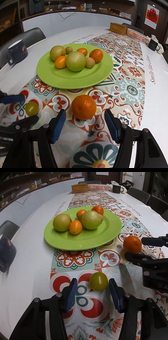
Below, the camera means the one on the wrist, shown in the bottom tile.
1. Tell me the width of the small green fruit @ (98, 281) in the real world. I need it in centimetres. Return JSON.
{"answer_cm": 2.8}
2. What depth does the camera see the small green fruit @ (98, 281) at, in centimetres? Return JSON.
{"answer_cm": 10.8}
